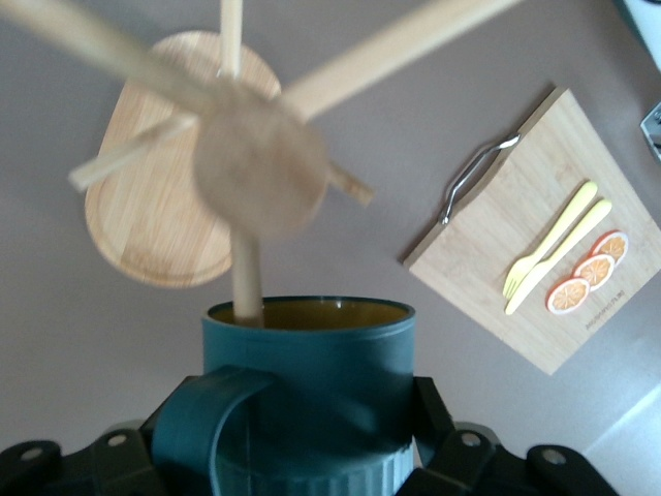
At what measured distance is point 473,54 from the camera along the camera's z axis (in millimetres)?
366

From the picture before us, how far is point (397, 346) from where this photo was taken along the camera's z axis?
12.3 centimetres

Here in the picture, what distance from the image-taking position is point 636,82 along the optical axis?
42.5 centimetres

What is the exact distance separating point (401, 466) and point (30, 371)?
0.404 meters

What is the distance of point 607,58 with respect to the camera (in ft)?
1.328

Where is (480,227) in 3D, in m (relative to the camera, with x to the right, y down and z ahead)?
(0.159, -0.027, 0.432)

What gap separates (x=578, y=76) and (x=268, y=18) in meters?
0.316

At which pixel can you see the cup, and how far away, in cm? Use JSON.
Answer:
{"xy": [310, 393], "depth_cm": 11.0}

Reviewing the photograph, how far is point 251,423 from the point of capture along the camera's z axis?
0.363ft

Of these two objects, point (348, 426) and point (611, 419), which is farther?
point (611, 419)

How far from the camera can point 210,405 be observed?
9.6cm

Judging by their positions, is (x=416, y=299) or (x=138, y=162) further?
(x=416, y=299)

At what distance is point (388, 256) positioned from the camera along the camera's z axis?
0.435m

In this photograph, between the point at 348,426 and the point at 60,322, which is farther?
the point at 60,322

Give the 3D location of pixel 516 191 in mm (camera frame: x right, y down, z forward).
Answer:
(195, -65, 425)

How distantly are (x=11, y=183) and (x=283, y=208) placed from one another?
34.2 cm

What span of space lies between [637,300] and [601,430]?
11.37 inches

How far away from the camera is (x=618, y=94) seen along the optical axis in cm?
42.6
